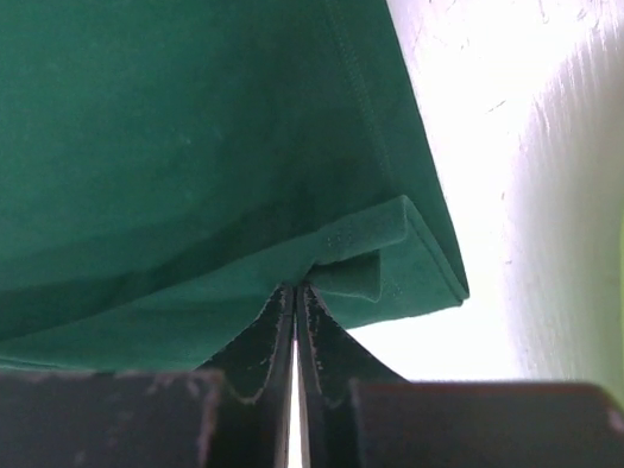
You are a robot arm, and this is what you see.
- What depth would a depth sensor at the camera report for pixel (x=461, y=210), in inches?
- About 7.7 in
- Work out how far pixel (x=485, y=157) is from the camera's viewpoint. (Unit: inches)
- About 7.3 in
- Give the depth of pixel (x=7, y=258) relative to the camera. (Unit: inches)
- About 8.1 in
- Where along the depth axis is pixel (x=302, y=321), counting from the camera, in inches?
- About 4.4 in
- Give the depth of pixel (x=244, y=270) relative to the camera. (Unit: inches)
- About 7.7 in
